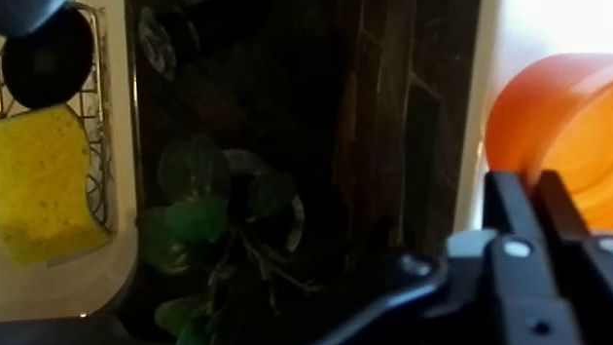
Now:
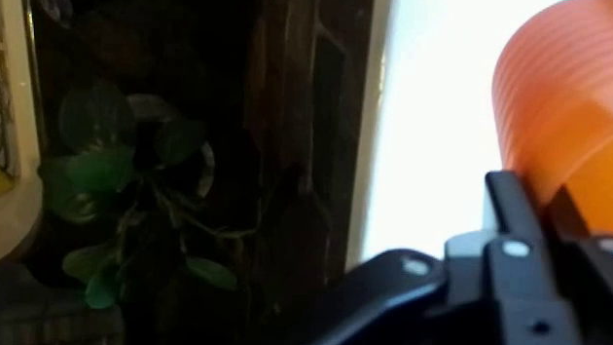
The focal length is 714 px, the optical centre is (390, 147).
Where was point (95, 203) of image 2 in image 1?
[189, 254]
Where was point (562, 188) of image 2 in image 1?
moved
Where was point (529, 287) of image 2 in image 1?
on the gripper
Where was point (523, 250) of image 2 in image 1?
on the gripper
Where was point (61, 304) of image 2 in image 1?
out of view
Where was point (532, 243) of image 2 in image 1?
on the gripper
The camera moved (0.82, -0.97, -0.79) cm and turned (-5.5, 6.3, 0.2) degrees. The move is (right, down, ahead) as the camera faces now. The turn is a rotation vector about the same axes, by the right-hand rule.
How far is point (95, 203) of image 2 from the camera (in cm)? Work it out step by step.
In image 1: (189, 254)
Lens distortion: small
Corrected for the turn = (189, 254) rotated by (5.5, -6.3, -0.2) degrees = (104, 188)
Shift in y = 188 − 203 = -15 px
Pixels from centre = 188 − 147 = 41 px
Depth = (focal length × move down − pixels from centre × move ahead) / shift = (714 × (-0.97) − 41 × (-0.79)) / (-15) = (-692.58 − (-32.39)) / (-15) = -660.19 / (-15) = 44.0 cm
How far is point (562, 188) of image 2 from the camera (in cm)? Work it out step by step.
In image 1: it moved, so can't triangulate
Depth by eye ≈ 15.6 cm
